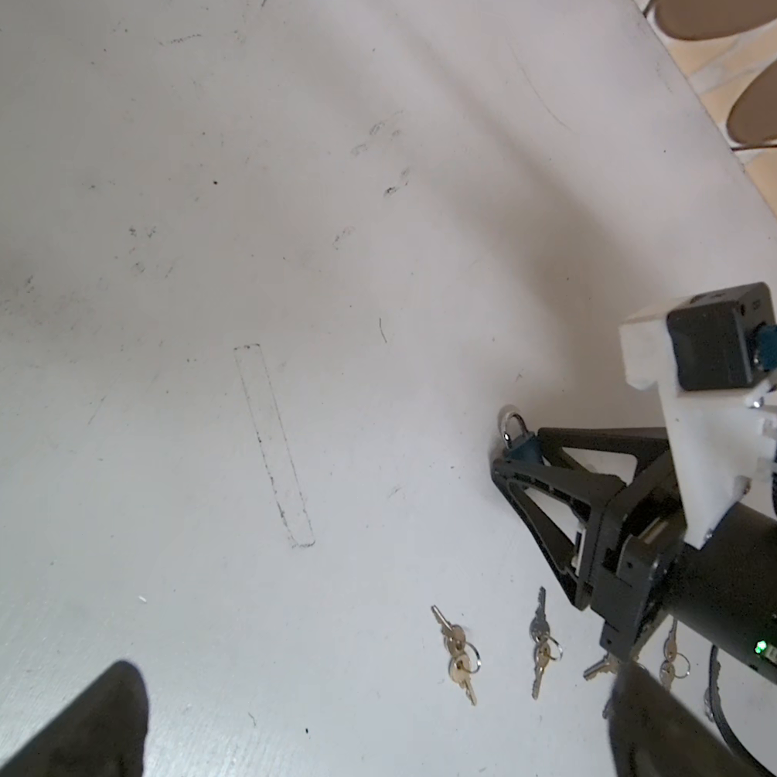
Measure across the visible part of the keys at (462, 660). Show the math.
Real span ≈ 4.5 cm
Edge pixels: (452, 623), (474, 704)
Apparent span = √((474 − 452)² + (704 − 623)²) = 84 px
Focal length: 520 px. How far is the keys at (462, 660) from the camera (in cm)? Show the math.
Distance = focal length × real span ÷ apparent span = 520 × 4.5 ÷ 84 = 27.9 cm
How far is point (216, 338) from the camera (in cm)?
22.1
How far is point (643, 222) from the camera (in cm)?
39.5
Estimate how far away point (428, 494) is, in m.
0.276
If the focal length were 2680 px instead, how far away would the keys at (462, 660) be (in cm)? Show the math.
Distance = focal length × real span ÷ apparent span = 2680 × 4.5 ÷ 84 = 143.6 cm
